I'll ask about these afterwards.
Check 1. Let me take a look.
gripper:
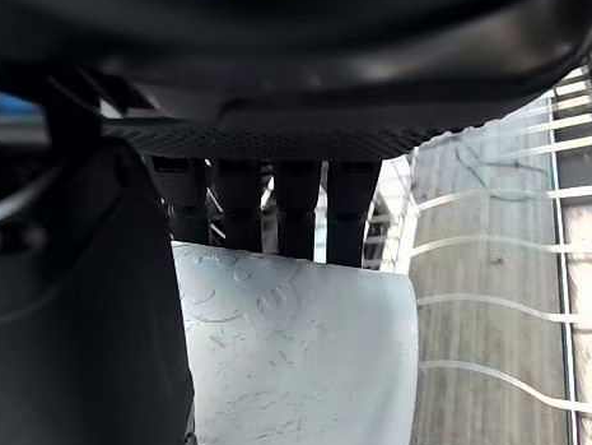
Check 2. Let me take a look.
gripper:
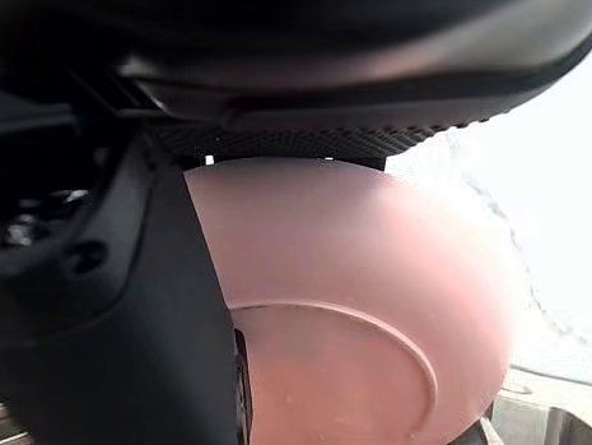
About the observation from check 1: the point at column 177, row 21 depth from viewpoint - 47 mm.
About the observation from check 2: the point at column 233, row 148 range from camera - 80 mm.
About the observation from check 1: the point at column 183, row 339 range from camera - 71 mm.
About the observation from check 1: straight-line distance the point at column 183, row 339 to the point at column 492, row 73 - 67 mm.
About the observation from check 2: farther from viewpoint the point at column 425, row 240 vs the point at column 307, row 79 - The point at column 425, row 240.
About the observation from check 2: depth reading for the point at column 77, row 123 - 51 mm.
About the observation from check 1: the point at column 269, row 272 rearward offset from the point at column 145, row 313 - 46 mm.
